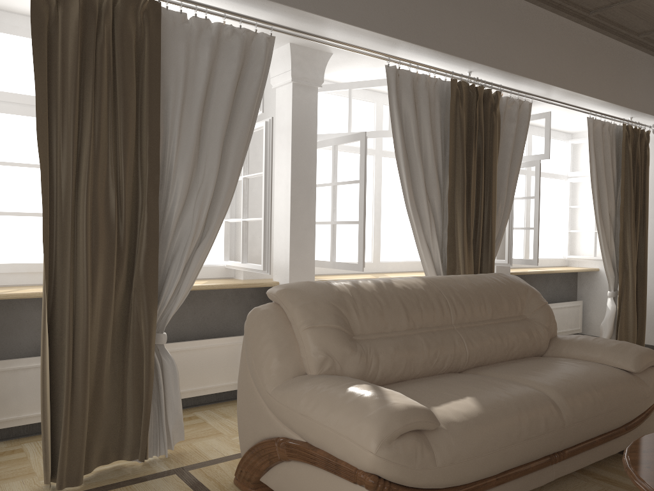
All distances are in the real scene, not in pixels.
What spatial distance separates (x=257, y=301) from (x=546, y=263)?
3.65 meters

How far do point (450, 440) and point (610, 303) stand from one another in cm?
410

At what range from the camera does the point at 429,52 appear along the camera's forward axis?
143 inches

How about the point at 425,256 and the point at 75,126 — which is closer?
the point at 75,126

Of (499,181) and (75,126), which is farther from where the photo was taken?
(499,181)

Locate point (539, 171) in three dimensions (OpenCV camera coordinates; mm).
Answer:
(1831, -636, 4883)

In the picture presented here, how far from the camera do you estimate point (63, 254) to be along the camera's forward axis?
2445 millimetres

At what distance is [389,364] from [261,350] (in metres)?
0.57

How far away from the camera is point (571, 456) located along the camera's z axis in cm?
247

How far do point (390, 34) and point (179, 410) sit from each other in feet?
7.93

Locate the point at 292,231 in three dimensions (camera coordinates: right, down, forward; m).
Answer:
(-0.22, -0.09, 3.64)

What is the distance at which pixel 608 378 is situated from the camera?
2721 mm

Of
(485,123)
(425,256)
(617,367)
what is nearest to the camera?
(617,367)

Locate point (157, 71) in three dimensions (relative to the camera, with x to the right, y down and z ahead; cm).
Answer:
(-80, -81, 266)

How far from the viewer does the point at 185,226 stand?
287 centimetres

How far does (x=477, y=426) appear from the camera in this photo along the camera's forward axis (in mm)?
2083

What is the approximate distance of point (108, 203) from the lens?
2.55 metres

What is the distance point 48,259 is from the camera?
2425mm

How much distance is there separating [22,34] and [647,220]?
545 centimetres

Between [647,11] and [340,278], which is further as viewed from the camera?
[647,11]

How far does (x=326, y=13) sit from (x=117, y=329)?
1.98 metres

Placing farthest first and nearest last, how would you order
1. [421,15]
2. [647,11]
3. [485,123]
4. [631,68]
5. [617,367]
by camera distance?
[631,68]
[647,11]
[485,123]
[421,15]
[617,367]

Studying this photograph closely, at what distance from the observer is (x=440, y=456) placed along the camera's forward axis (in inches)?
76.2
